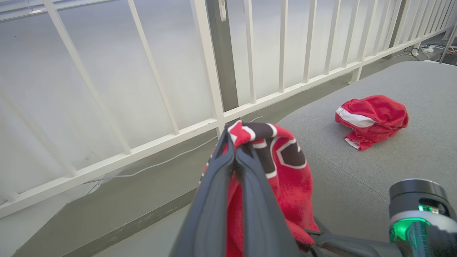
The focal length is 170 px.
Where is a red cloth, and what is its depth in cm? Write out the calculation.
Pixel: (373, 115)
Endpoints: (363, 98), (382, 141)
Apparent size = sqrt((382 - 363)**2 + (141 - 98)**2) = 47 px
True size ~ 12.2 cm
Distance from the camera = focal length * true size / apparent size = 170 * 12.2 / 47 = 44.1 cm
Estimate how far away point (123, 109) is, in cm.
85.0
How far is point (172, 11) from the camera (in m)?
0.761
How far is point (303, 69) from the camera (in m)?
1.034
